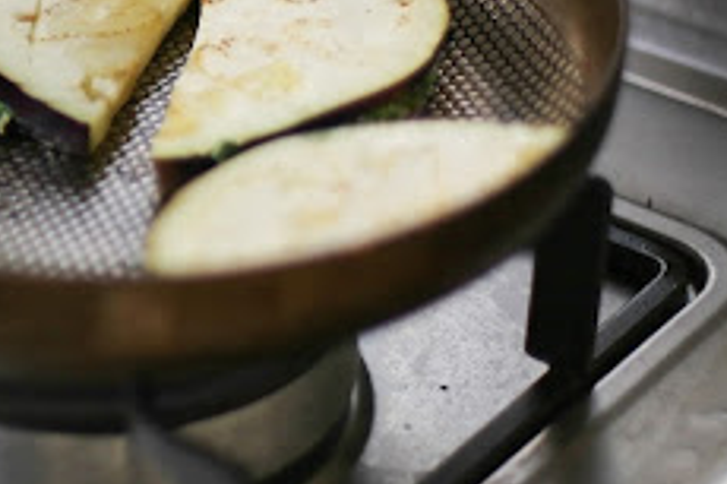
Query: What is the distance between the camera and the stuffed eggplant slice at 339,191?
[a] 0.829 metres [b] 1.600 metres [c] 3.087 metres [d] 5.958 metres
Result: [a] 0.829 metres
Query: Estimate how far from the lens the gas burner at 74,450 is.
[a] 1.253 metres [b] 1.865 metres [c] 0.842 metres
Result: [c] 0.842 metres
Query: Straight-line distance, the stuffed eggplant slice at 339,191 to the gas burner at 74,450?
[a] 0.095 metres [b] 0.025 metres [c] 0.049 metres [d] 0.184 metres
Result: [a] 0.095 metres
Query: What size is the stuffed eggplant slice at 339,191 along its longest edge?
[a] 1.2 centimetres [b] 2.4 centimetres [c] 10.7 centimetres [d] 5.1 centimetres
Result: [c] 10.7 centimetres
